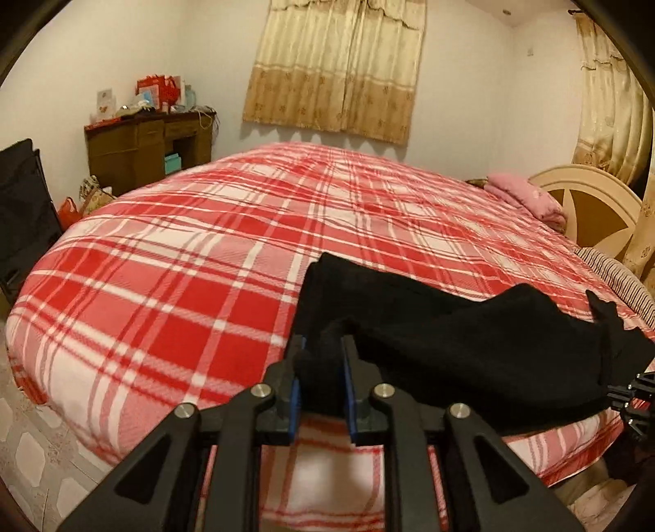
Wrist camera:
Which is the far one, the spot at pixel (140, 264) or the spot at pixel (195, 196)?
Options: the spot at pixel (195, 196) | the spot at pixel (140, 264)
the spot at pixel (195, 196)
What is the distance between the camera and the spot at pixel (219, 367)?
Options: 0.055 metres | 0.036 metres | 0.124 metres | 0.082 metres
0.124 metres
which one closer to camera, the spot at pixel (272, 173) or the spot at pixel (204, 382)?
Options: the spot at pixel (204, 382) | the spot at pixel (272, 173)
the spot at pixel (204, 382)
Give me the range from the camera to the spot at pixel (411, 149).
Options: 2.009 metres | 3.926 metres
2.009 metres
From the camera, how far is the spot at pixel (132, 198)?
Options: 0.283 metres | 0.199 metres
0.283 metres
